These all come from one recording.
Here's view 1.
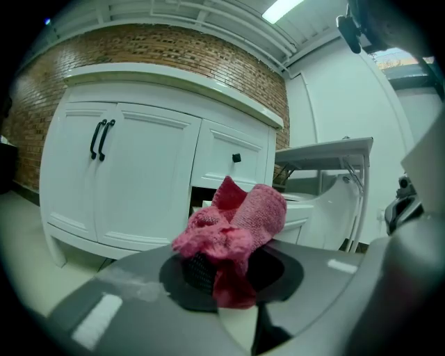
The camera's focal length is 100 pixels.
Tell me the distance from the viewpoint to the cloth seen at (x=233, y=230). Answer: approximately 2.7 inches
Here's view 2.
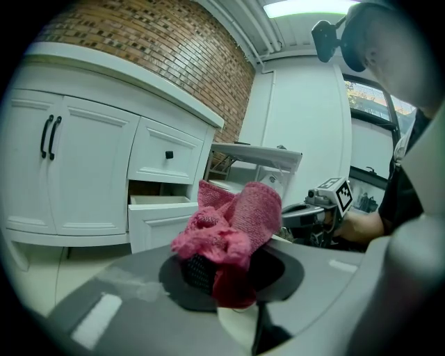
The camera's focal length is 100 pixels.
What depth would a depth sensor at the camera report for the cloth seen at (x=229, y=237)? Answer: approximately 2.6 inches
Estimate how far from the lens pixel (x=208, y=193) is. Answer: approximately 4.5 inches
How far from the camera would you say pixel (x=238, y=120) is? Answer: approximately 53.5 inches
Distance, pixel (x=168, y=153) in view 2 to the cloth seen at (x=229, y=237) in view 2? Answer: approximately 15.8 inches
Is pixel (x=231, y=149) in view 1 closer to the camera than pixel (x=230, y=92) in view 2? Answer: yep
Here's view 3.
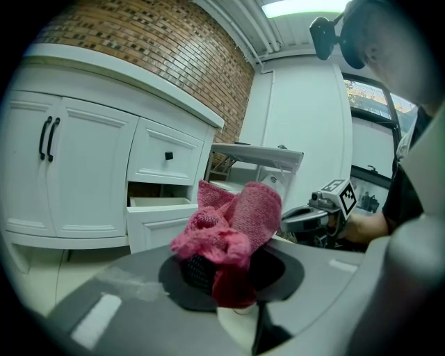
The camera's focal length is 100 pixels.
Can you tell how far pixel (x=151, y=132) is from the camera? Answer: approximately 12.1 inches
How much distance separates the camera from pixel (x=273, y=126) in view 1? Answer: approximately 17.4 inches
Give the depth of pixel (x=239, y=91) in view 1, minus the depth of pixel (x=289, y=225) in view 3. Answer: 28.7 inches
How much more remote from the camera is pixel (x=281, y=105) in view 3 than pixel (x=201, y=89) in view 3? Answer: approximately 10.7 inches
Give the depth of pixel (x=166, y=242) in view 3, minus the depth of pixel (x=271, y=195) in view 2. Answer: 5.8 inches
